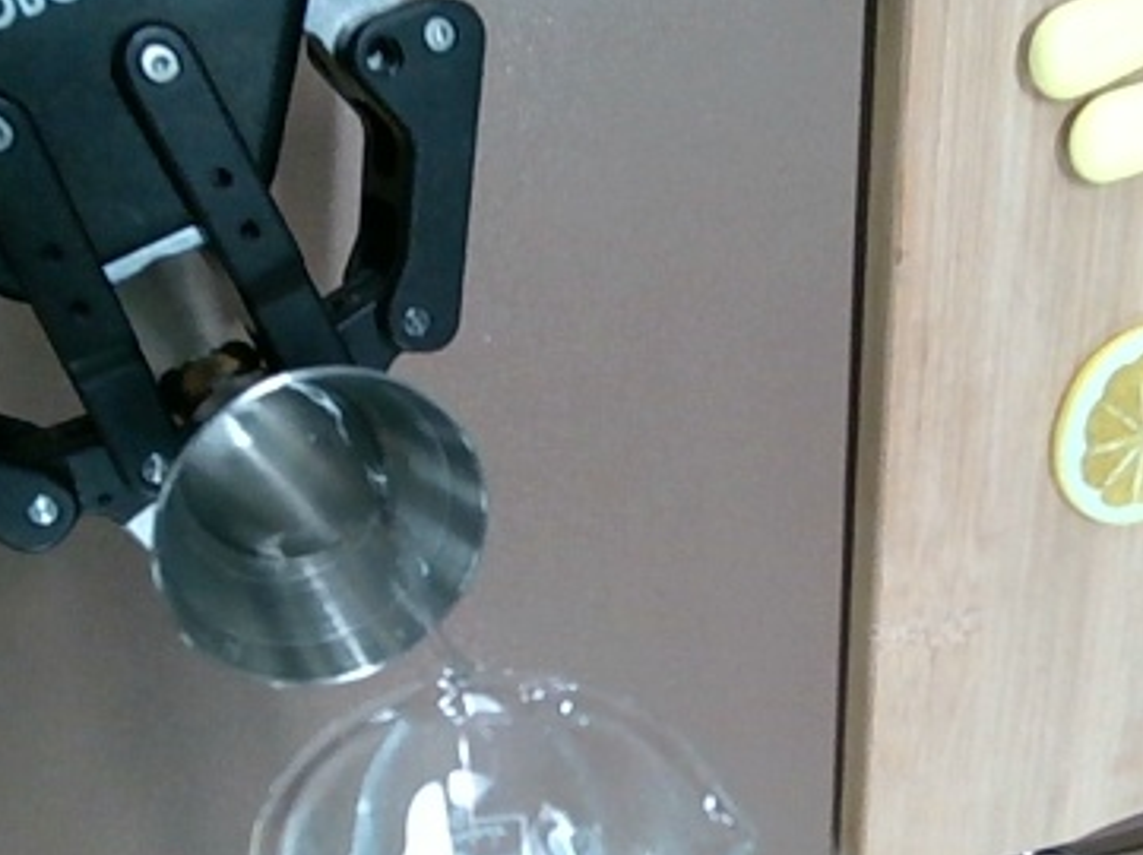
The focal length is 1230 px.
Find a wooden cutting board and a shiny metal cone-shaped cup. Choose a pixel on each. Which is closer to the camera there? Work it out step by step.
Wooden cutting board: pixel (967, 406), depth ≈ 32.5 cm
Shiny metal cone-shaped cup: pixel (324, 536), depth ≈ 14.9 cm
Comparison: 14.9 < 32.5
Answer: shiny metal cone-shaped cup
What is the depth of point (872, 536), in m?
0.337
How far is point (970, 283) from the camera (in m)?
0.311
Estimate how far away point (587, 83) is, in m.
0.281
